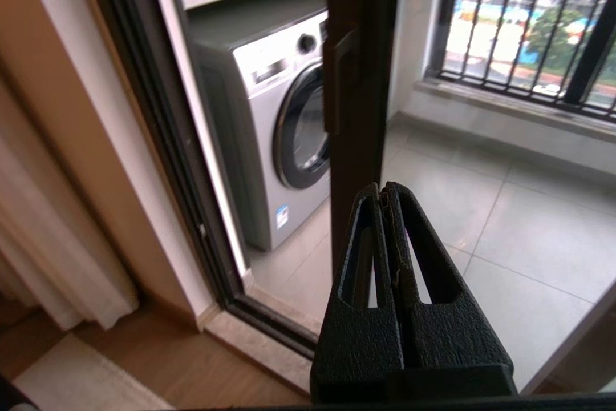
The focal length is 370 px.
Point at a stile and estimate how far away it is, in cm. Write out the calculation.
Pixel: (357, 126)
Edges: (328, 136), (384, 140)
Span in the image = √((384 - 328)² + (140 - 136)²) = 56 px
Real span ≈ 8.5 cm
Depth = focal length · real span / span in the image = 370 · 8.5 / 56 = 56.2 cm
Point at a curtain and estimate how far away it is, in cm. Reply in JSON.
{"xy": [44, 239], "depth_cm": 103.3}
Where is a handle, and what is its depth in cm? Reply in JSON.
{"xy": [336, 85], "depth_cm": 50.6}
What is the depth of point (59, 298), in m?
1.180
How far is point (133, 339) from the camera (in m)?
1.257
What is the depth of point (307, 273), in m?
1.506
